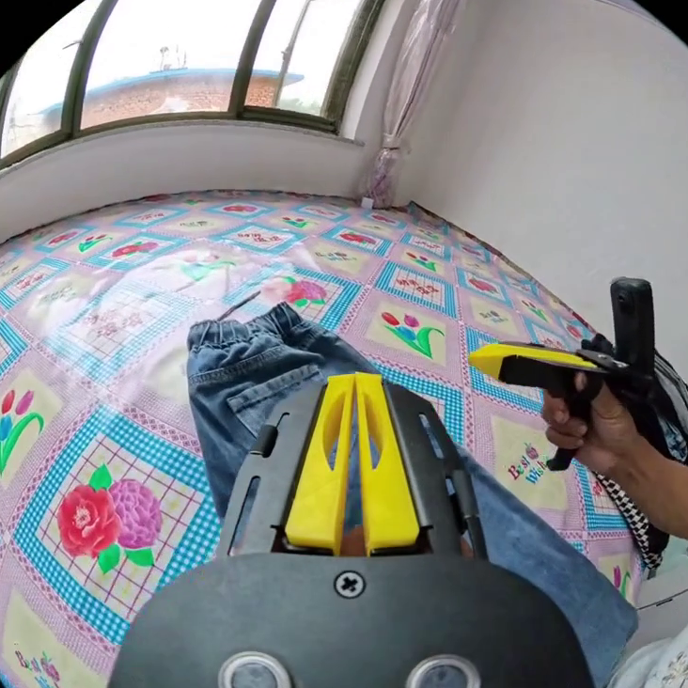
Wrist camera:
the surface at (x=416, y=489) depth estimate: 6.7 centimetres
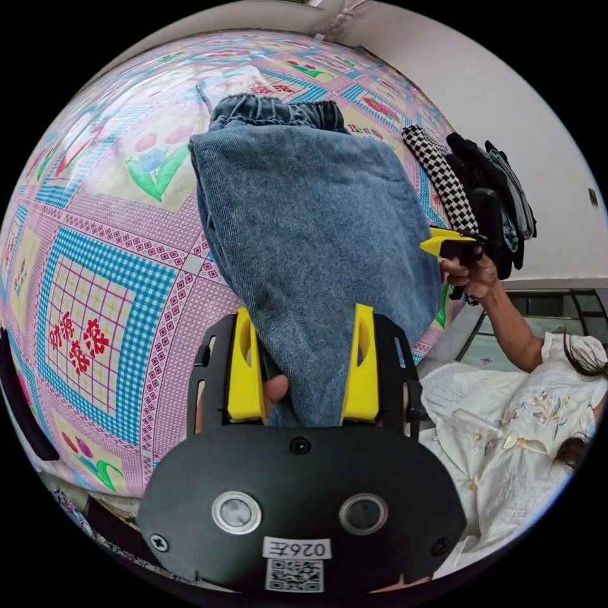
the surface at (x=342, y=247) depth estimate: 16.1 centimetres
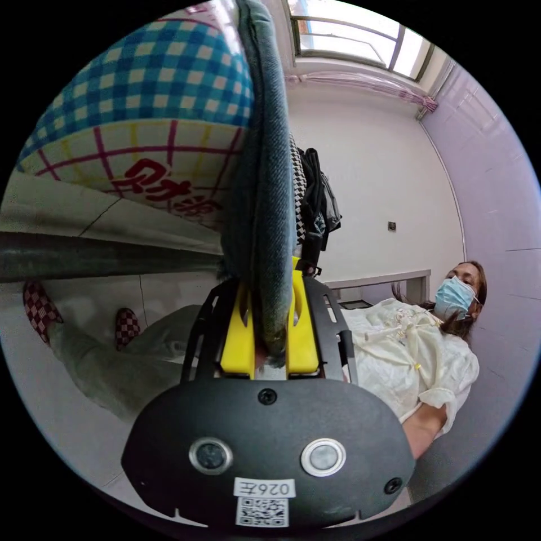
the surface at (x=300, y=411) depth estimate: 4.1 centimetres
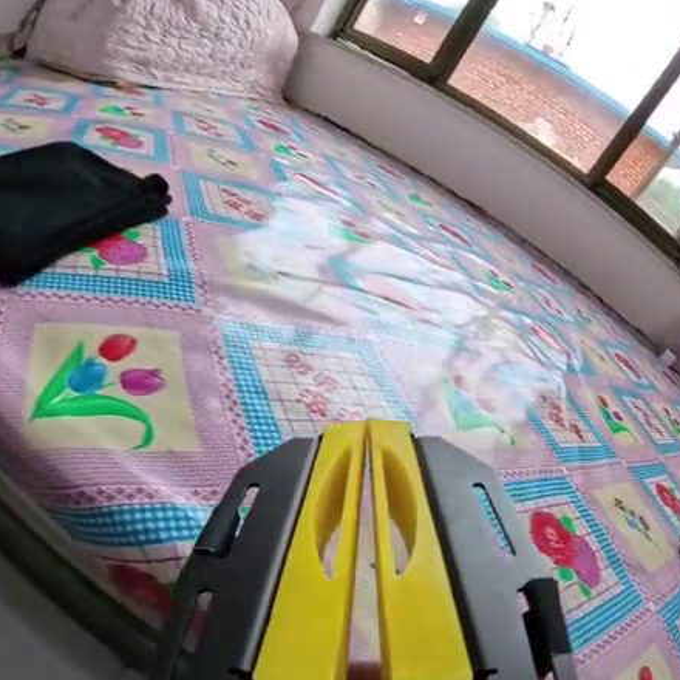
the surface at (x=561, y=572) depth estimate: 44.9 centimetres
